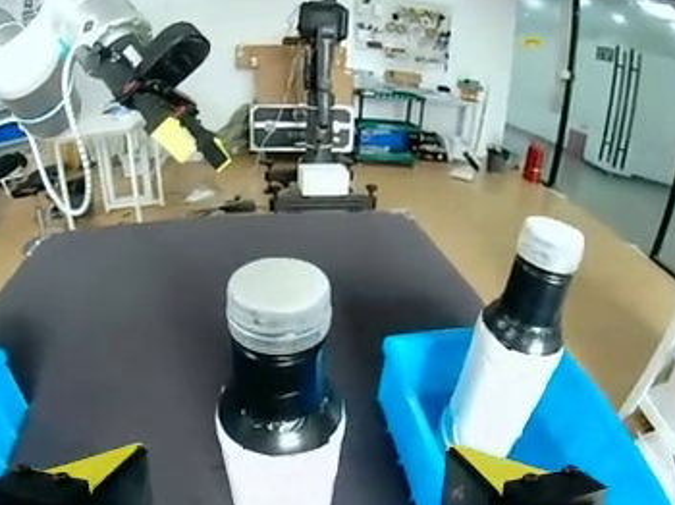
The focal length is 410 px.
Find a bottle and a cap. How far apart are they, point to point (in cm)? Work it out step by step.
Bottle: at (280, 407), depth ≈ 16.4 cm
Cap: at (280, 297), depth ≈ 14.5 cm
Difference in the image plane ≈ 4.4 cm
Depth difference = 16.4 - 14.5 = 1.9 cm
Total distance = √(difference in the image plane² + depth difference²) = √(4.4² + 1.9²) = 4.8 cm
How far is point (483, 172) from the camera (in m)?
3.788
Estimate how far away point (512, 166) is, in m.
4.102
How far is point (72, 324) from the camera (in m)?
0.429
